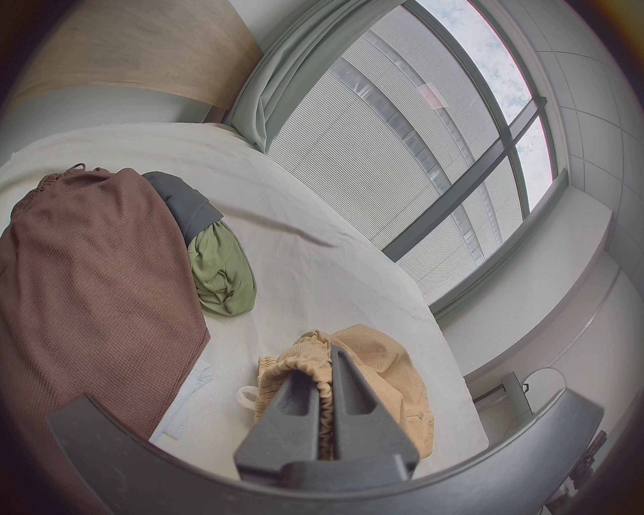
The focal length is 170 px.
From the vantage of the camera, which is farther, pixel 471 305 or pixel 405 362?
pixel 471 305

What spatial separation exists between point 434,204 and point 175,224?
1648mm

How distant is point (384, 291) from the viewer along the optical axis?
0.715 meters

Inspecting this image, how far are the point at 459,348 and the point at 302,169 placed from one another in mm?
2248

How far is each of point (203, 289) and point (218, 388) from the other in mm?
116

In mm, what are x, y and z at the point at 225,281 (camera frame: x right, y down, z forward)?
(-125, 30, 207)

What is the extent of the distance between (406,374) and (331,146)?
1.195 meters

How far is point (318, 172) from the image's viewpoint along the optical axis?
109.8 centimetres

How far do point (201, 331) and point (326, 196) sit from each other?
117.8 centimetres

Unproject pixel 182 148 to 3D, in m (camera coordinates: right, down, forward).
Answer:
(-0.383, -0.303, 0.347)

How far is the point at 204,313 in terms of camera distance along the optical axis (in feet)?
0.603

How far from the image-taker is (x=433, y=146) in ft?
3.371

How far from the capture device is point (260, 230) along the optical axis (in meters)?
0.380

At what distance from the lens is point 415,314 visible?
830mm

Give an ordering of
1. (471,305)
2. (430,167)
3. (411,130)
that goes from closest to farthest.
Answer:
(411,130) → (430,167) → (471,305)

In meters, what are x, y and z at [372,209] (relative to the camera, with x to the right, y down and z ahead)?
(0.398, -0.381, 1.297)

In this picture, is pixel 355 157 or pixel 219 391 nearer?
pixel 219 391

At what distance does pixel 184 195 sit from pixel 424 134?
145.8cm

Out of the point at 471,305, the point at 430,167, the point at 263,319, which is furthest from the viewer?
the point at 471,305

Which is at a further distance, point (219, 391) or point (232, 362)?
point (232, 362)

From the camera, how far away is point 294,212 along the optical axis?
58.9cm

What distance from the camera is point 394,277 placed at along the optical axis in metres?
1.042

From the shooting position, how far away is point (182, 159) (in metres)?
0.319
